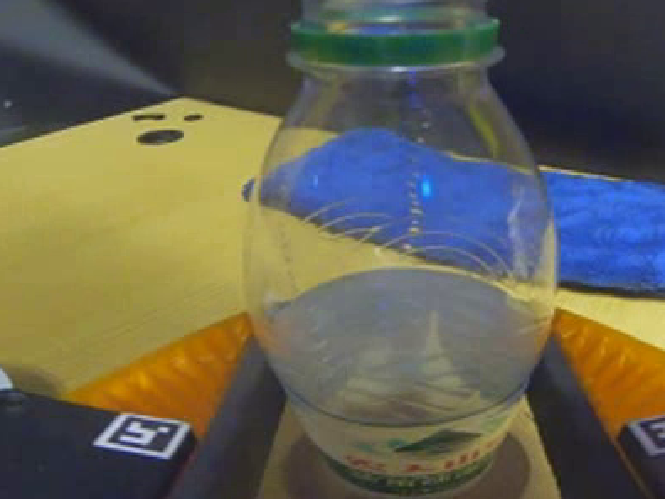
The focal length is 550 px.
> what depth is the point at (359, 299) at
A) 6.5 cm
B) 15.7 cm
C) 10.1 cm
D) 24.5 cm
C
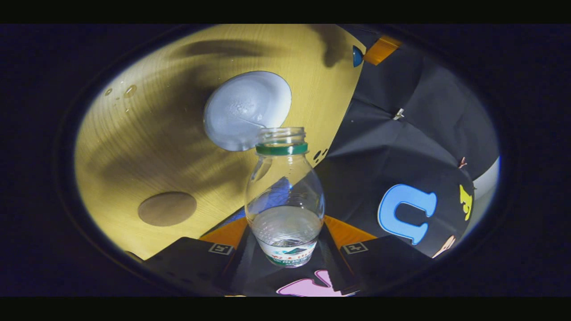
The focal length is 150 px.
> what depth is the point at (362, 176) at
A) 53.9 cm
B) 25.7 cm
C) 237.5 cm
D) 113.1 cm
A
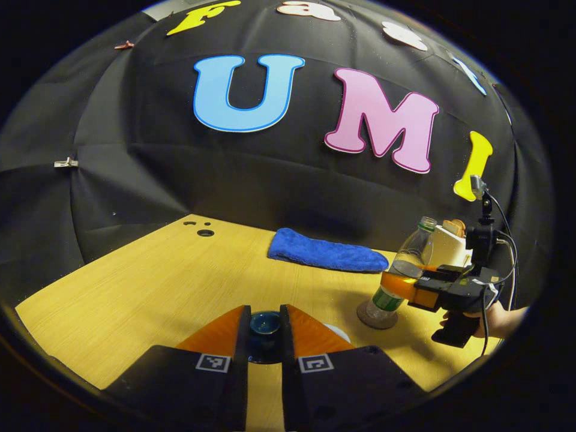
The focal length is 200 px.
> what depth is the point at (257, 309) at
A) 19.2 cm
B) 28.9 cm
B
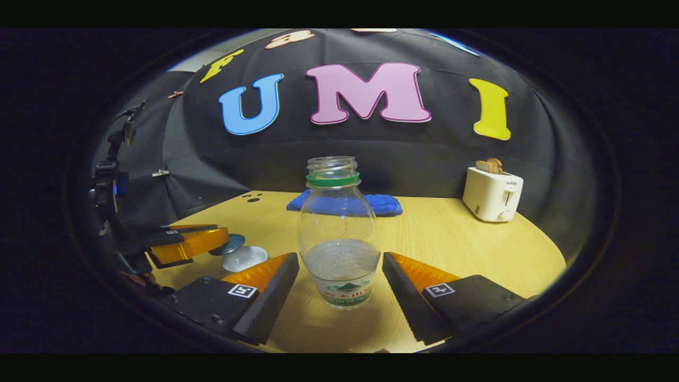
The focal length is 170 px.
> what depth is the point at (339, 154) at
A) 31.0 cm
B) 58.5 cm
B
